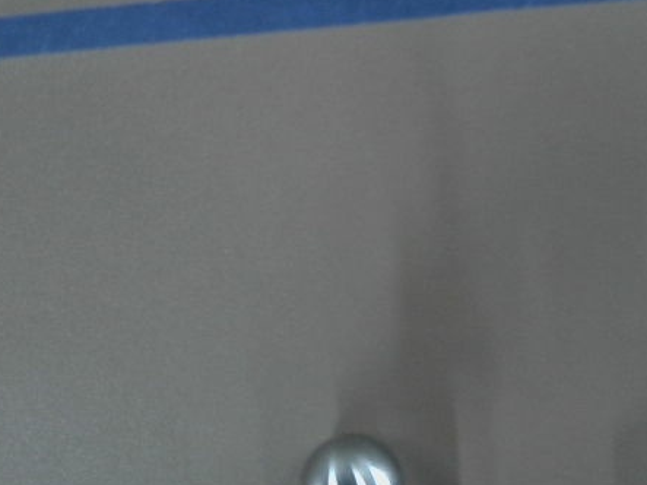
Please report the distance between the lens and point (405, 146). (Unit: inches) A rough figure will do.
Approximately 6 in.
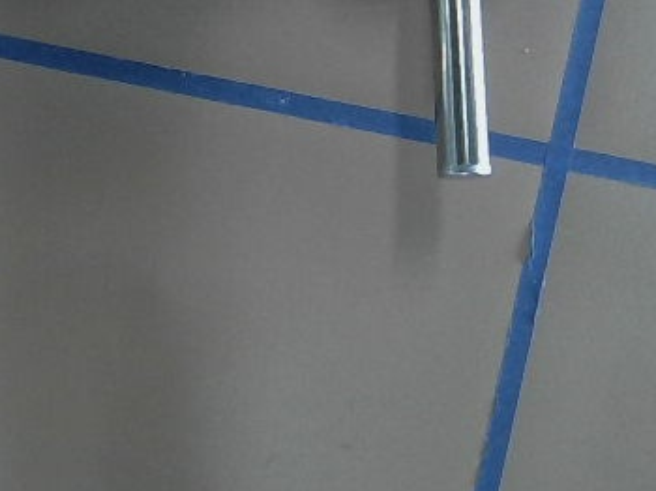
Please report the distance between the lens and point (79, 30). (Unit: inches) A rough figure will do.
Approximately 14 in.
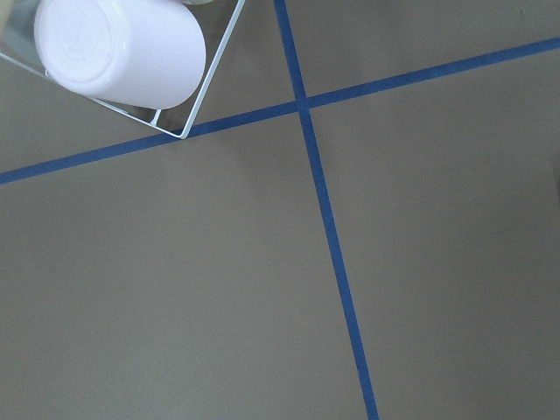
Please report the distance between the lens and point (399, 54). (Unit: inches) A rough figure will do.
Approximately 14 in.
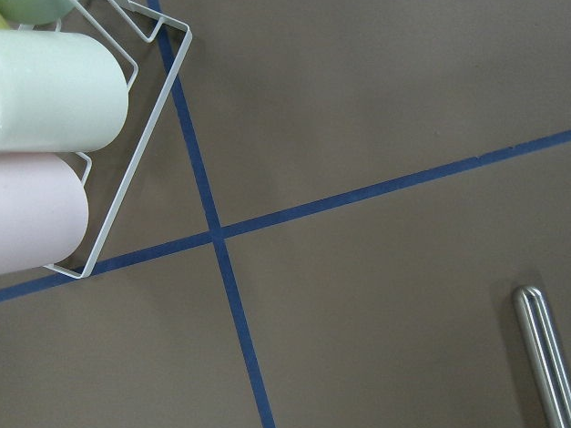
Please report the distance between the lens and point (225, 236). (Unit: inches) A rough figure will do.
Approximately 14 in.
